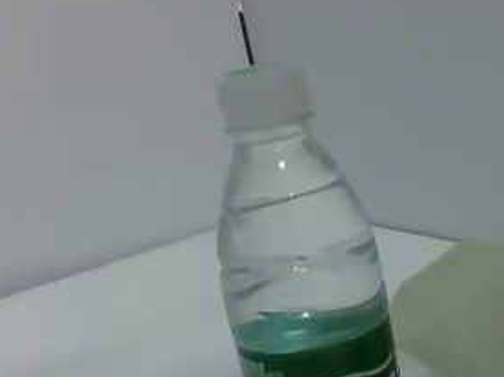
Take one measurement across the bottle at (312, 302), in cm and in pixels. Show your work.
Physical size ~ 5.9 cm
Edges: (227, 318), (385, 289)
Size in the image = sqrt((385 - 227)**2 + (318 - 289)**2) = 161 px
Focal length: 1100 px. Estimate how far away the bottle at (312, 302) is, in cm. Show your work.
Depth = focal length * physical size / size in the image = 1100 * 5.9 / 161 = 40.3 cm
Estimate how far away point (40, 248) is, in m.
0.89
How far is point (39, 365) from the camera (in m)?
0.70
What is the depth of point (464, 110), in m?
0.73
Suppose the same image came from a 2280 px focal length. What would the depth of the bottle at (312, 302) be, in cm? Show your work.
Depth = focal length * physical size / size in the image = 2280 * 5.9 / 161 = 83.6 cm
